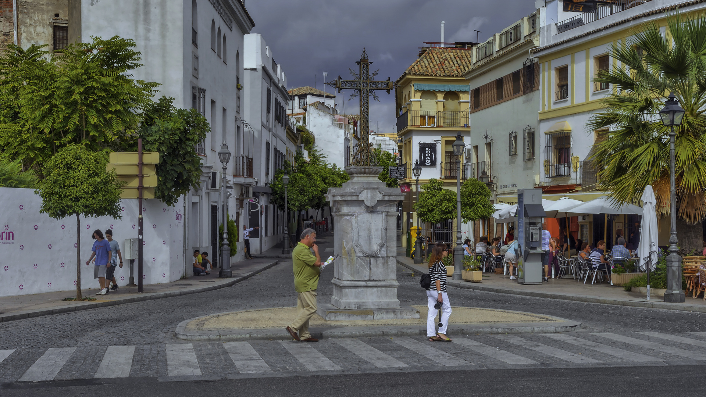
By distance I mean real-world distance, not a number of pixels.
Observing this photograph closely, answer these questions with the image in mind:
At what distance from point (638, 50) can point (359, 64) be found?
16.7m

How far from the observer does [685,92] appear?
17.1m

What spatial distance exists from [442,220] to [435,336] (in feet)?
61.7

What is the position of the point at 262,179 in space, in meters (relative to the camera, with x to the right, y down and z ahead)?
(-5.60, -1.17, 42.03)

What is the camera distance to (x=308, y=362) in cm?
864

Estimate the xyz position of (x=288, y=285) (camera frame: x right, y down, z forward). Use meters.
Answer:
(-1.94, 2.63, 20.59)

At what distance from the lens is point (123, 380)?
7613mm

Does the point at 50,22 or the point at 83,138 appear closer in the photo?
the point at 83,138

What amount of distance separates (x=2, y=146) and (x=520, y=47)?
22.2 metres

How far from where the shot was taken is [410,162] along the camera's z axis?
45.4 metres

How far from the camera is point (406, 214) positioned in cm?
4278

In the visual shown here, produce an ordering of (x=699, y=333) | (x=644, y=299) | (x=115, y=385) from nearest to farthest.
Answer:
(x=115, y=385)
(x=699, y=333)
(x=644, y=299)

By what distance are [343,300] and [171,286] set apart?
8979 millimetres

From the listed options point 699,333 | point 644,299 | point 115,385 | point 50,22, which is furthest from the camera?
point 50,22

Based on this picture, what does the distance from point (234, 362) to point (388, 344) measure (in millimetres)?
2458

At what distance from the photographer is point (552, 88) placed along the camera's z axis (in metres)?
29.8

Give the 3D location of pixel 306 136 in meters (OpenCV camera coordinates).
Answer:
(-4.97, -6.62, 72.69)

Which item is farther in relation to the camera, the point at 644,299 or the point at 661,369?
the point at 644,299

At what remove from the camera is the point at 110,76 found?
66.8 feet

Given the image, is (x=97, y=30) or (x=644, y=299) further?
(x=97, y=30)

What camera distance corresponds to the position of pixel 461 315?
1259cm

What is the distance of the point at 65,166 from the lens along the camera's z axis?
1566 centimetres

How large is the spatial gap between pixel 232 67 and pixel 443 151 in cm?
1792
